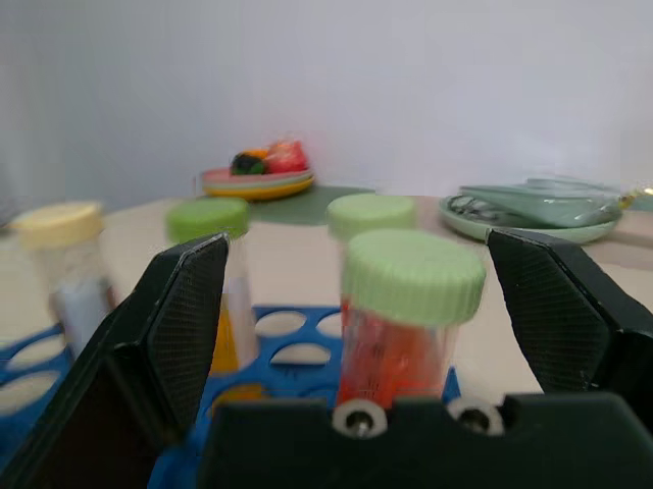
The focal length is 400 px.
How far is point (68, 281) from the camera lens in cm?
17.5

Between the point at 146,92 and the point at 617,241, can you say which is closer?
the point at 617,241

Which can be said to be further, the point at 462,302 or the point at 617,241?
the point at 617,241

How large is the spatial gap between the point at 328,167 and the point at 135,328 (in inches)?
26.45

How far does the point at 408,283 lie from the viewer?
3.51 inches

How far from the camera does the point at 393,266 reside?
0.094 metres

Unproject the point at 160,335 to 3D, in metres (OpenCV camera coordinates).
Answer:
(-0.025, 0.014, 0.063)

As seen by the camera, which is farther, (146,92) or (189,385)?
(146,92)

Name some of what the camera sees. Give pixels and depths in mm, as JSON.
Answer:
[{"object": "red tube", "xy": [403, 327], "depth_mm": 93}]

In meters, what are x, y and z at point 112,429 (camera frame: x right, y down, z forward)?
(-0.030, 0.027, 0.058)

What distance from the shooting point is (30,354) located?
21.4 cm

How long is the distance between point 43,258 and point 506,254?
175 millimetres

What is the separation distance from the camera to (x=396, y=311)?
0.299 feet

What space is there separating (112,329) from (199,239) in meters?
0.040

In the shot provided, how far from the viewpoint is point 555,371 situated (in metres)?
0.073

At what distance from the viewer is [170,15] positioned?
0.787 metres

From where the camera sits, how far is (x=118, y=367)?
59mm
